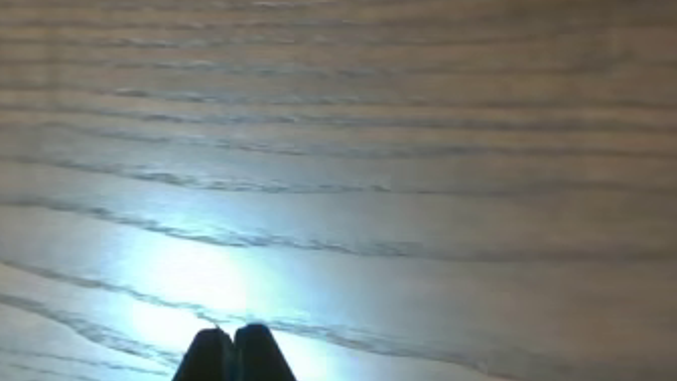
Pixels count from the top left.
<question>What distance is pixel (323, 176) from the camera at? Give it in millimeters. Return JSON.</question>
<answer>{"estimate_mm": 178}</answer>
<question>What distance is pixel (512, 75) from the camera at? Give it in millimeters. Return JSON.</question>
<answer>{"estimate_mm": 163}</answer>
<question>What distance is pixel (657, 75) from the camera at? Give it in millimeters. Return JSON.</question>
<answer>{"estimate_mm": 159}</answer>
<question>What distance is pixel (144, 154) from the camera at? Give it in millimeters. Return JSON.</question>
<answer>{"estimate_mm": 183}</answer>
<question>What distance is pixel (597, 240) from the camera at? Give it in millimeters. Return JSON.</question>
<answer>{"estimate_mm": 174}</answer>
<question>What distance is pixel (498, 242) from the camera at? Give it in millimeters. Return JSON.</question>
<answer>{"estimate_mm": 177}</answer>
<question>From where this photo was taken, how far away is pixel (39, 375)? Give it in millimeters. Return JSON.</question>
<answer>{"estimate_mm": 216}</answer>
